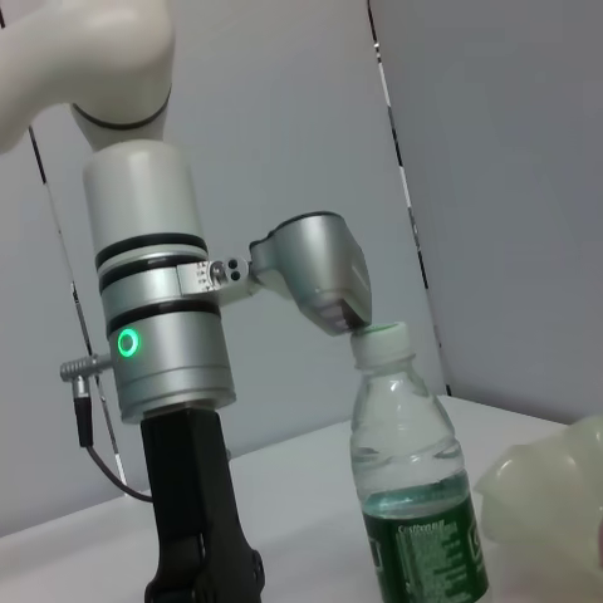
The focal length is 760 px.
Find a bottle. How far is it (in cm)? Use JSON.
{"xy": [410, 478], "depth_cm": 39.1}
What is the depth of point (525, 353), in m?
0.77
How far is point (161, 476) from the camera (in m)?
0.37
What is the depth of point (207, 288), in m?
0.39
